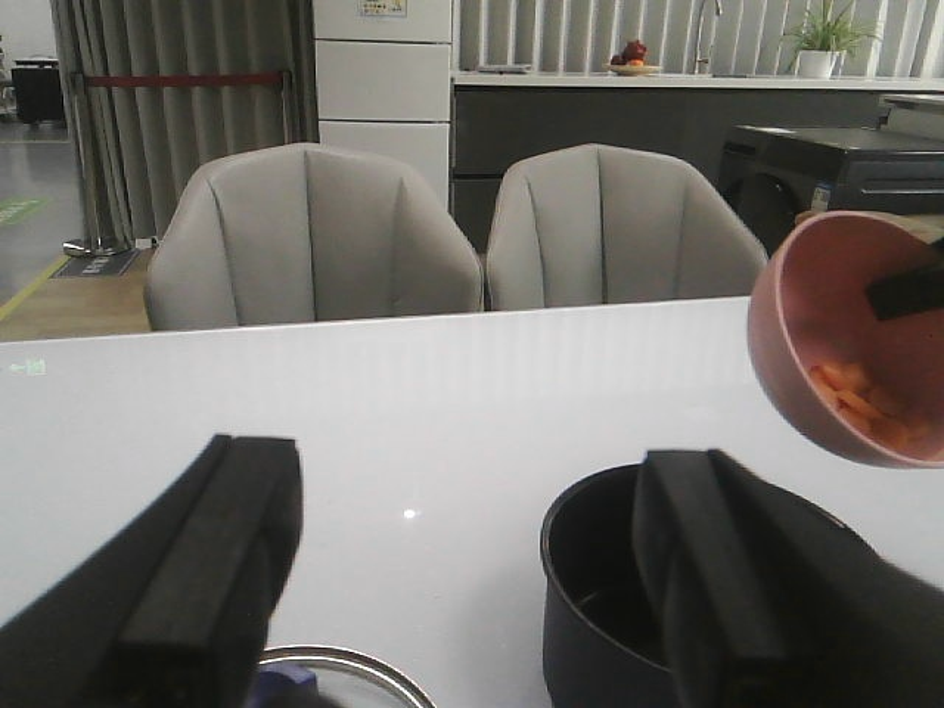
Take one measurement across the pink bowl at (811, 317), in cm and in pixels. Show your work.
Actual size: about 12.4 cm
Opposite edges: (845, 213), (845, 456)
Apparent size = 456 - 213 = 243 px
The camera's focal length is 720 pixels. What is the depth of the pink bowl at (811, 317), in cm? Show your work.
Depth = focal length * actual size / apparent size = 720 * 12.4 / 243 = 36.7 cm
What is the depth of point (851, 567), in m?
0.076
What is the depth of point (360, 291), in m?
1.163
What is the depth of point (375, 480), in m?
0.575
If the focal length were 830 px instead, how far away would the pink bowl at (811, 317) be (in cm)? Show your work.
Depth = focal length * actual size / apparent size = 830 * 12.4 / 243 = 42.4 cm
